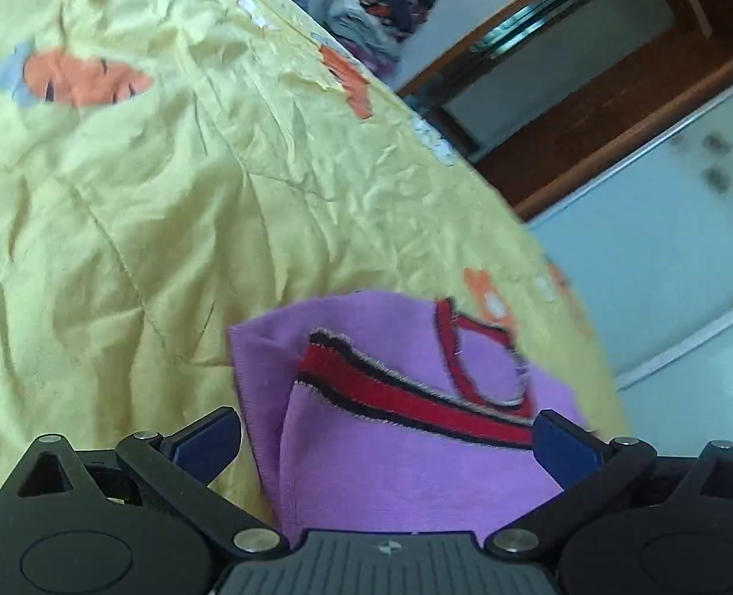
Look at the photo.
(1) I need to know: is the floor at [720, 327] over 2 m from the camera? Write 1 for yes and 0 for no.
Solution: 0
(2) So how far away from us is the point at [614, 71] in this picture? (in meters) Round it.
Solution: 2.26 m.
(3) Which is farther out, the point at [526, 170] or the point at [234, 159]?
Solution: The point at [526, 170] is further away.
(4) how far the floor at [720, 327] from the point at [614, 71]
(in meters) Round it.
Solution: Approximately 2.23 m.
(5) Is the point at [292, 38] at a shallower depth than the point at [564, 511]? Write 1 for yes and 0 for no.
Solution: 0
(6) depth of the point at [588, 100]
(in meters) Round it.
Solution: That's 2.30 m.
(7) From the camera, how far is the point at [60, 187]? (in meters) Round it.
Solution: I'd estimate 0.15 m.
